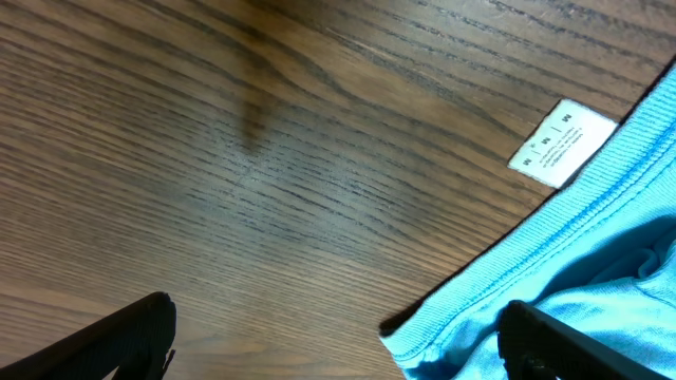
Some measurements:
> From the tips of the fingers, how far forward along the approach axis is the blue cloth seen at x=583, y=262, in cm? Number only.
4.2
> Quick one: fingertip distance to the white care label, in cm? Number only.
9.4
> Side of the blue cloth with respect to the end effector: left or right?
right
